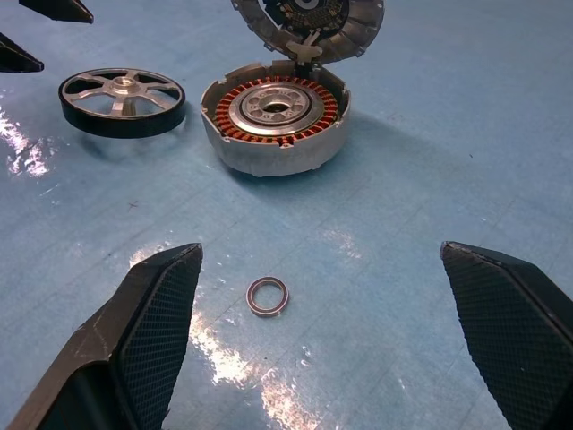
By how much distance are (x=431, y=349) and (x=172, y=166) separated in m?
0.196

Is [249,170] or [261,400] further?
[249,170]

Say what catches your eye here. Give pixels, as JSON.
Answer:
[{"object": "tiny loose metal ring", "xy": [268, 295]}]

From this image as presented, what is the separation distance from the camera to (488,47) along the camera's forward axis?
336mm

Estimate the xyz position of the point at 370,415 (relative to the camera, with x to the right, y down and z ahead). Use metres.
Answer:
(0.038, 0.086, 0.150)

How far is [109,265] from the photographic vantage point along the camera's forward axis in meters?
0.199

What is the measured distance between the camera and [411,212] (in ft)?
0.716

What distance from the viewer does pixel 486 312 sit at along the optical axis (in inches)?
3.18

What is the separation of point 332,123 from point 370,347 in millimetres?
135

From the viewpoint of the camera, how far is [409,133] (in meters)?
0.265

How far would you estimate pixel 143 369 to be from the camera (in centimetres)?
6.6

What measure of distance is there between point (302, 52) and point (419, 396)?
0.220 m

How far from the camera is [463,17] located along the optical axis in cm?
37.3

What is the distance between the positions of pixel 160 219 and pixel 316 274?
0.101m

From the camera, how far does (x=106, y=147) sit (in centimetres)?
26.6

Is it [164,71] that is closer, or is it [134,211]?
[134,211]

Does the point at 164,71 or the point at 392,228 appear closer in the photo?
the point at 392,228

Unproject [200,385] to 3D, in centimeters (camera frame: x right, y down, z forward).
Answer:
(-3.8, 7.8, 16.1)
